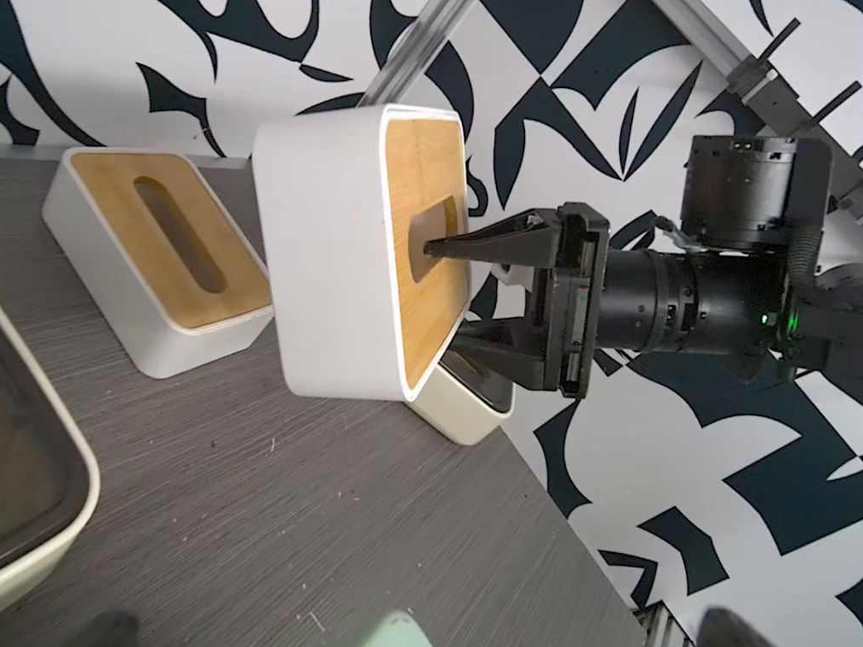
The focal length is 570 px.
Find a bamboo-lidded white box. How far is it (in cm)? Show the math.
Location: (157, 249)
Edge pixels: (89, 292), (223, 207)
Span in pixels = sqrt((223 - 89)^2 + (292 - 207)^2) = 159 px
True span: about 13.3 cm
Distance = focal length * true span / span in pixels = 570 * 13.3 / 159 = 47.7 cm
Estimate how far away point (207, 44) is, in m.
0.588
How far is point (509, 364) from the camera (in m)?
0.337
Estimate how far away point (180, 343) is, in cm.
43.2
